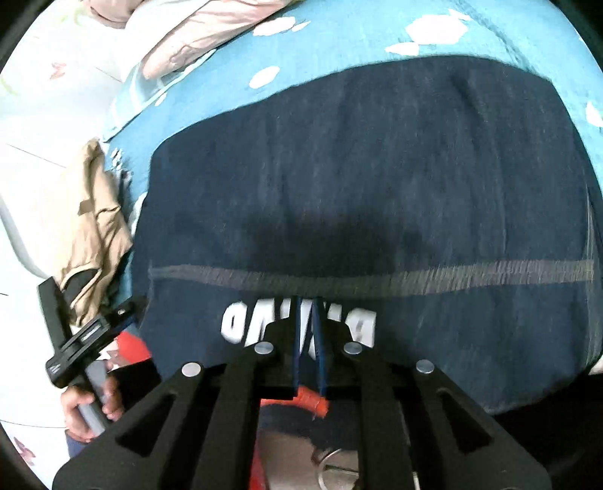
Query: Range to the denim garment at pixel (377, 181)? In centimeters, please.
Result: 14.9 centimeters
Query: Estimate, in the real 3D scene, the distance from the spot at pixel (357, 258) to the denim garment at pixel (377, 181). In centimeters, please.
Result: 5.4 centimeters
Query: Depth of the spot at pixel (377, 98) from the viewer? In centimeters, please.
Result: 15.7 centimeters
Query: What's the distance from my viewpoint to the spot at pixel (408, 345)? In centimeters, please.
Result: 12.3 centimeters
Query: Report the depth value at the spot at pixel (424, 342). In centimeters, please.
Result: 11.9 centimeters
Query: Depth estimate for the spot at pixel (167, 296), please. In centimeters, please.
Result: 22.0 centimeters
Query: Where along the depth axis is the spot at pixel (421, 364), counting from the camera? In centimeters, please.
Result: 6.4 centimeters
Query: Guess how far the spot at pixel (357, 258) is from the lens. In centimeters, please.
Result: 15.0 centimeters
